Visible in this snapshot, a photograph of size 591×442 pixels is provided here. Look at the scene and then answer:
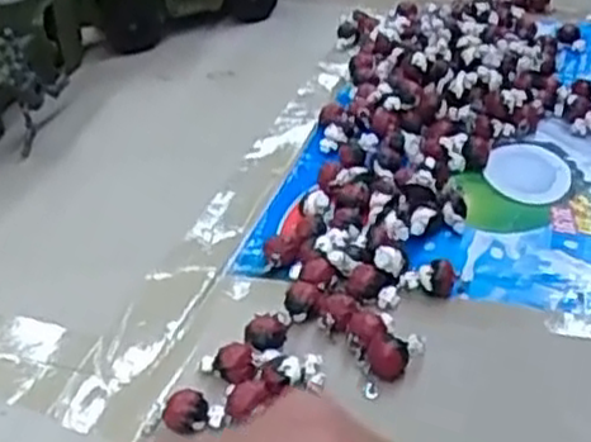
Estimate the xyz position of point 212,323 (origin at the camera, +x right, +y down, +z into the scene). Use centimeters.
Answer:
(-4.2, 5.4, 48.1)

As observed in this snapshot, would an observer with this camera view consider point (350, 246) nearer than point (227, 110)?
Yes

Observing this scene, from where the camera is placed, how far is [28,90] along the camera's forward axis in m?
0.653

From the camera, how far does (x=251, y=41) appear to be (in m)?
0.788

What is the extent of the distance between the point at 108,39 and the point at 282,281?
0.372 meters

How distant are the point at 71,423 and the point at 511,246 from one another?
0.835 ft

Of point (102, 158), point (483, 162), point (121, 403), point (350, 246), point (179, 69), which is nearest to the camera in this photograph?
point (121, 403)

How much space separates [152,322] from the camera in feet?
1.626

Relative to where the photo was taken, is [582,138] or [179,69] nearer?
[582,138]

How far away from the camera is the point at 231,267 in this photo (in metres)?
0.533

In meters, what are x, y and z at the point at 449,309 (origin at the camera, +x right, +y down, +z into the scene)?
(0.081, 0.047, 0.472)

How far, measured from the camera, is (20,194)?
624mm

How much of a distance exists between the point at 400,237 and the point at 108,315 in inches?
6.45

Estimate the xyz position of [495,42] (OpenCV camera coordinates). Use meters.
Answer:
(0.149, -0.134, 0.663)

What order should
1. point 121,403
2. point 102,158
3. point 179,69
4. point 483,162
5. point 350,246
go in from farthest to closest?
point 179,69 > point 102,158 > point 483,162 > point 350,246 > point 121,403

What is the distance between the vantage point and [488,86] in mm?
622

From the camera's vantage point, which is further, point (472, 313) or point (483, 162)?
point (483, 162)

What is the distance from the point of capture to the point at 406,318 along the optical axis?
473mm

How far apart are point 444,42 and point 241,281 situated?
270mm

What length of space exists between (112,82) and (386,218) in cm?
32.2

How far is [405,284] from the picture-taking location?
48.4 cm

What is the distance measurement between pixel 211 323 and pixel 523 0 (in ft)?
1.533

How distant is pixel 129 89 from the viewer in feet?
2.412
